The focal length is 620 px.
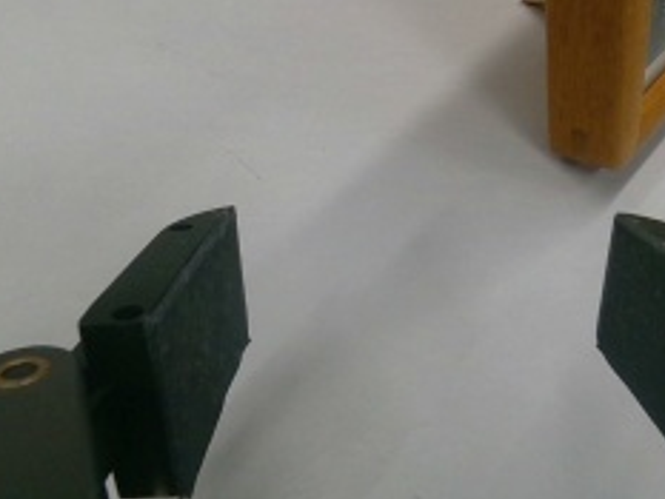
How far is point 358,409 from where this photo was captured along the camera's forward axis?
129mm

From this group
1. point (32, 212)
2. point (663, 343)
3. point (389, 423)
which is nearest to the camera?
point (663, 343)

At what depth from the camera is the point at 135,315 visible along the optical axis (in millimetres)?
72

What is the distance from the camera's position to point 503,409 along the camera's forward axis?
0.131 m

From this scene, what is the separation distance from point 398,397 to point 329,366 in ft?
0.053

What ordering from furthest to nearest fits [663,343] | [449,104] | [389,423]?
[449,104]
[389,423]
[663,343]

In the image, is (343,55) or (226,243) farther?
(343,55)

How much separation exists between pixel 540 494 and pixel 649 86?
0.112 metres

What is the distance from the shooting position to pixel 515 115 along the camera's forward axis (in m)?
0.182

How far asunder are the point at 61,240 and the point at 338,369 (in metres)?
0.069

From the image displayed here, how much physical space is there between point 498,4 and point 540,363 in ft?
0.432

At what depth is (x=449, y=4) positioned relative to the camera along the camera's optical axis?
0.207m

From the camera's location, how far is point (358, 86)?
18.1cm

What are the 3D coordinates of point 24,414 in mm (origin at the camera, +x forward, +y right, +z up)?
(63, -30, -16)

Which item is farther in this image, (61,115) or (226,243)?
(61,115)

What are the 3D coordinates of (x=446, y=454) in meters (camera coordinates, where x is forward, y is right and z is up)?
(0.125, 0.024, -0.043)

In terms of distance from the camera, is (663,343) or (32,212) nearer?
(663,343)

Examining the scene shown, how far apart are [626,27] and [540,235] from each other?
0.174ft

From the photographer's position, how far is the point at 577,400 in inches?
5.27

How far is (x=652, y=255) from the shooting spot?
0.080 meters

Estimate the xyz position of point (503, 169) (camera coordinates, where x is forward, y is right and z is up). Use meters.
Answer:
(0.169, 0.048, 0.022)

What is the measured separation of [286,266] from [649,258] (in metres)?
0.085

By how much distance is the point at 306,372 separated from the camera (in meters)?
0.132
